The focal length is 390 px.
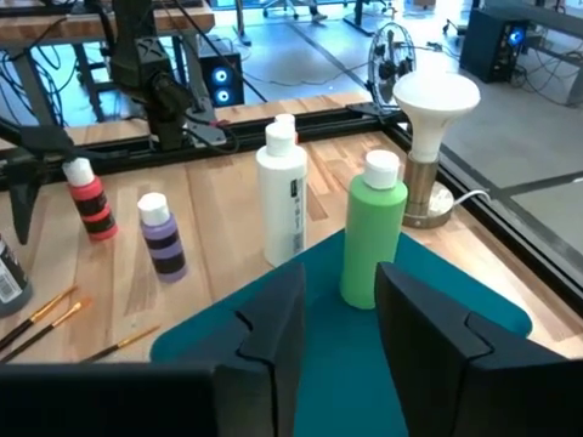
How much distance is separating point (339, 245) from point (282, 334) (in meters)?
0.336

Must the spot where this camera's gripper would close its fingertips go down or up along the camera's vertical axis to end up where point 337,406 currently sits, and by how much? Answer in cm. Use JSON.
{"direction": "down", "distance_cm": 13.9}

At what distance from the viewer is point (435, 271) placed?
1.215ft

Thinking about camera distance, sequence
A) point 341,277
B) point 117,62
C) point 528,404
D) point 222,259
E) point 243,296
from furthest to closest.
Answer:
1. point 117,62
2. point 222,259
3. point 341,277
4. point 243,296
5. point 528,404

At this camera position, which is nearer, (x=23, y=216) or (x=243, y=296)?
(x=243, y=296)

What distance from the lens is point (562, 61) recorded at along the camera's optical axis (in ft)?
9.341

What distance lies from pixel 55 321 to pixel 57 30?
1288 millimetres

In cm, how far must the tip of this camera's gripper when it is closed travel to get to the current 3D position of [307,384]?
26.6

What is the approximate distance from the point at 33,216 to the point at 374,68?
2.174 m

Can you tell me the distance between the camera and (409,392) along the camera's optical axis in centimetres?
8.1

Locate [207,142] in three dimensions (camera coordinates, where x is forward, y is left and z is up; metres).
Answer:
(0.622, 0.131, 0.119)

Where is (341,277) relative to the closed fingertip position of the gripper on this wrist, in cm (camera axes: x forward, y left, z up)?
(29.7, -3.6, -4.3)

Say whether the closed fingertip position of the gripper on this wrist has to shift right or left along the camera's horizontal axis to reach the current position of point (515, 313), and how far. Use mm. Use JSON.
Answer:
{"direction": "right", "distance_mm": 171}

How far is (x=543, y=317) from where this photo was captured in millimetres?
388

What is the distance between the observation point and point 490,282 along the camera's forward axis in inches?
16.78

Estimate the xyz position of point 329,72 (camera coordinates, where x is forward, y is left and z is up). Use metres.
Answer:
(3.262, -0.321, 1.220)

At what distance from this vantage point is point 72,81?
2.715 meters

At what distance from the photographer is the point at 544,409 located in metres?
0.041

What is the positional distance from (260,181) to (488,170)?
6.921 ft

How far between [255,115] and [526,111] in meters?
2.734

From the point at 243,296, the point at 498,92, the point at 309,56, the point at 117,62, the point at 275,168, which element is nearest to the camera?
the point at 243,296

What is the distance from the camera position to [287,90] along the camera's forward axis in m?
2.966

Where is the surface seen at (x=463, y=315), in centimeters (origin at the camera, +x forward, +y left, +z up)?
(7.3, -3.2, -1.8)

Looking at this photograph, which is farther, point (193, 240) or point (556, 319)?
point (193, 240)

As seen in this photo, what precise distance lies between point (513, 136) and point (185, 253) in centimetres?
257.2

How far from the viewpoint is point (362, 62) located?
11.311 ft
